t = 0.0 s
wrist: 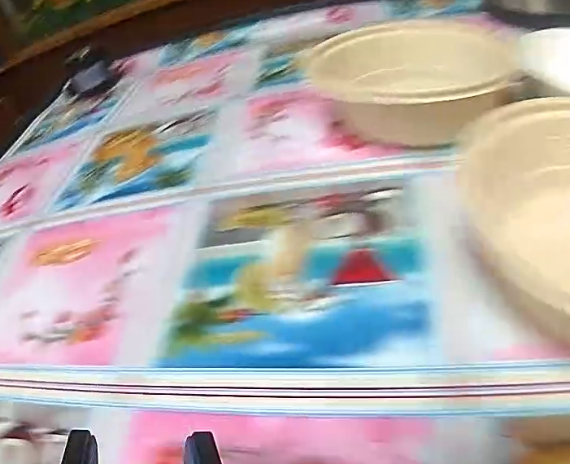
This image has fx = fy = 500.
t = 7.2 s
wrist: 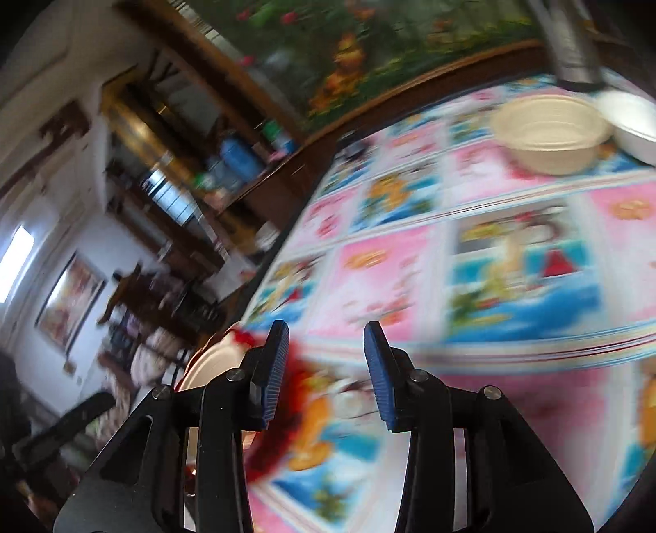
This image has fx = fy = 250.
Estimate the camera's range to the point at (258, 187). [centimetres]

156

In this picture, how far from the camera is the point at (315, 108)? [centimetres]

122

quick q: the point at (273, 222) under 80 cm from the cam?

No

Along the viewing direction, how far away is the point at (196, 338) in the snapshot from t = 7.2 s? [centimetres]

117

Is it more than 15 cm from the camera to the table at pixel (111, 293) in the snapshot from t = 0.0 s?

Yes

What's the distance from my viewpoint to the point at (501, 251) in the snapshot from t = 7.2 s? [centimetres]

16

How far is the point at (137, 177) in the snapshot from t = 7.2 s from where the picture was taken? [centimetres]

292

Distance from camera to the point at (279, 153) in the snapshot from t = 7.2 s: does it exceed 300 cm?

No

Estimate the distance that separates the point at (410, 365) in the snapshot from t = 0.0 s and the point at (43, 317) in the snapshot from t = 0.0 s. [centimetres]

20

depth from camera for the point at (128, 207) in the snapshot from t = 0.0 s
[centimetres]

33

